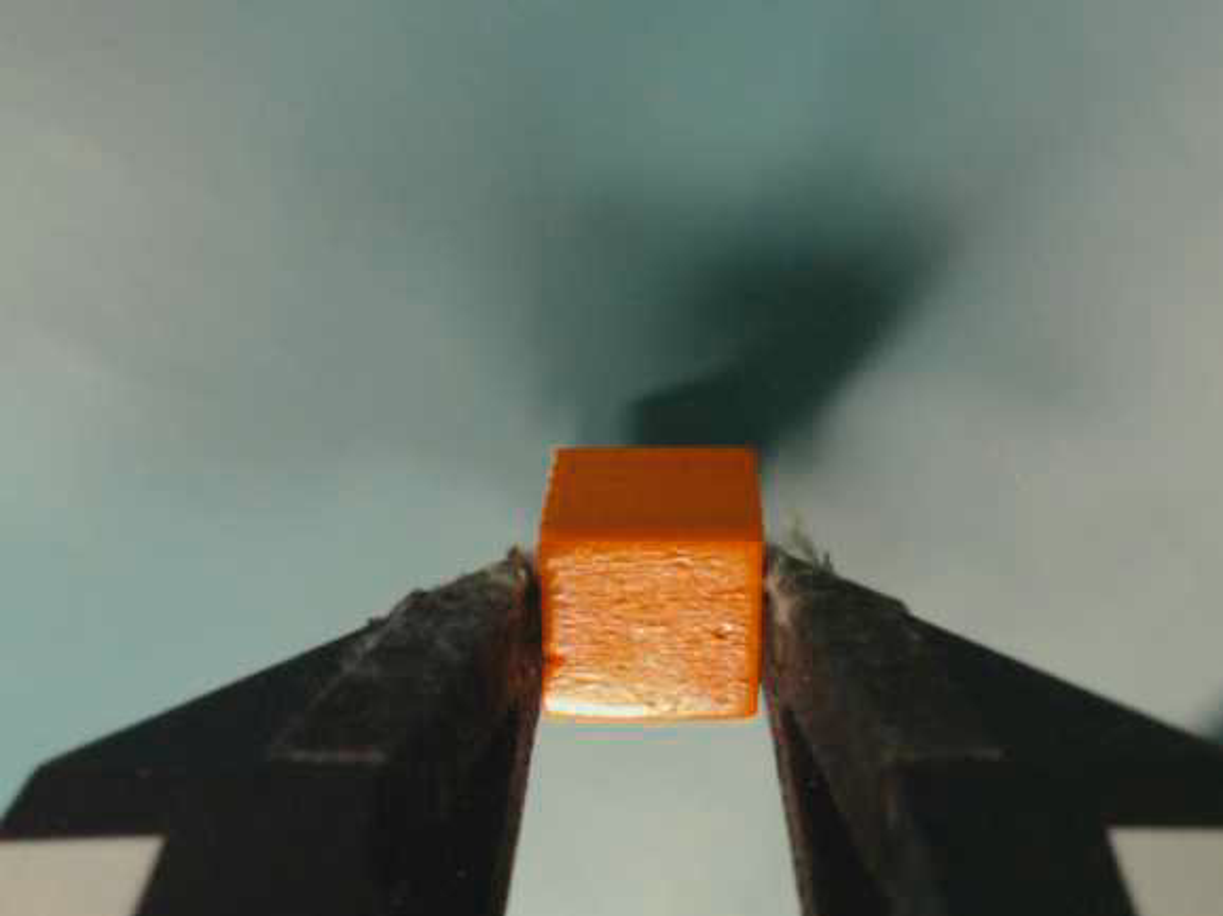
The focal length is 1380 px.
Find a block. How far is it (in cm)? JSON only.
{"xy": [650, 582], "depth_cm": 13.9}
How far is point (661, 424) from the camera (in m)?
0.19
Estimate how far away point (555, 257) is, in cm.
17.7
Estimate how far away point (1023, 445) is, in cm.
18.6
